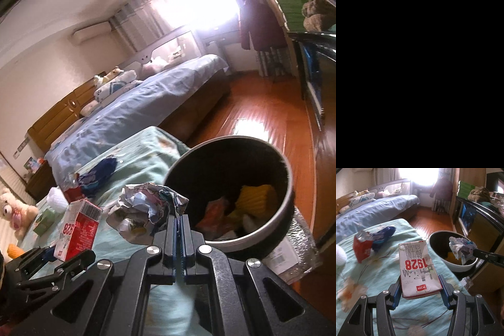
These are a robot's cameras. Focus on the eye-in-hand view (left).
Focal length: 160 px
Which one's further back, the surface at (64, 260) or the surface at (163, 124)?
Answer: surface at (163, 124)
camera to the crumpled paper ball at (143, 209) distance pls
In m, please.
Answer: 0.128
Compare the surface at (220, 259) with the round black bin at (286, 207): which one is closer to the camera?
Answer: surface at (220, 259)
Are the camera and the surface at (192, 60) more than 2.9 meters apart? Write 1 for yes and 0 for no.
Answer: 0
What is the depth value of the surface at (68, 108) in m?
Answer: 2.138
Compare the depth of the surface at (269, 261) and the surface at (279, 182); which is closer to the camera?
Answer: surface at (279, 182)
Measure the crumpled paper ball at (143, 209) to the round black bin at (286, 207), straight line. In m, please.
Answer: 0.153
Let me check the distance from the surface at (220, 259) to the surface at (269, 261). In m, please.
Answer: 0.339
